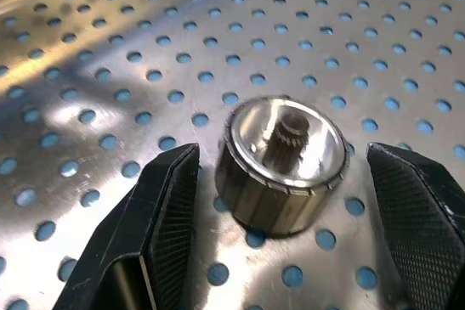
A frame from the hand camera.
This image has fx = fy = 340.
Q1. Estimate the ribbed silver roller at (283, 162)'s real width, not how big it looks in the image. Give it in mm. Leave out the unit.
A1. 31

